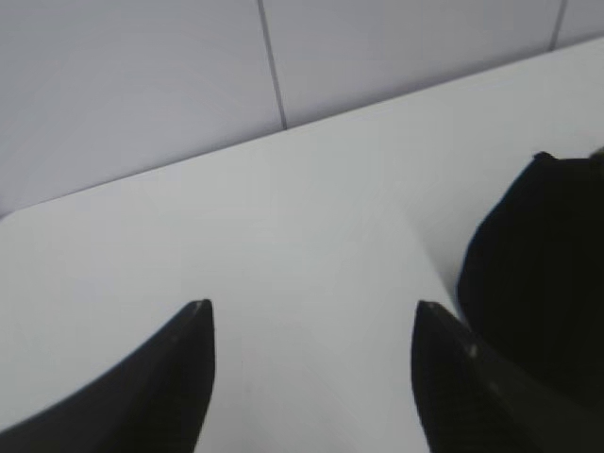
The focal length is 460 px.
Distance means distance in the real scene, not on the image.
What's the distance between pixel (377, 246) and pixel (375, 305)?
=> about 0.072 m
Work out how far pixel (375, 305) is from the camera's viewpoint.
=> about 0.430 m
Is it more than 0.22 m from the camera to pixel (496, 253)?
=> yes
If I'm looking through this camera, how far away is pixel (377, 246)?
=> about 0.481 m
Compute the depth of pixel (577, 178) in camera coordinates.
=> about 0.277 m
